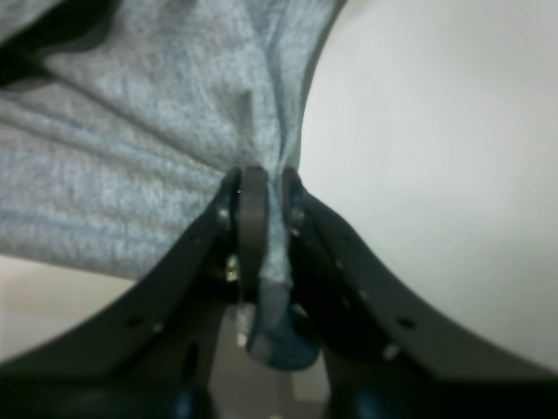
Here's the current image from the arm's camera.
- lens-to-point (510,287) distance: 11 centimeters
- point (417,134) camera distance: 11 centimeters
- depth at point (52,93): 11 centimeters
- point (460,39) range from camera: 11 centimeters
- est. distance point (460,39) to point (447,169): 4 centimeters
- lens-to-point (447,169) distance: 11 centimeters
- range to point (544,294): 11 centimeters
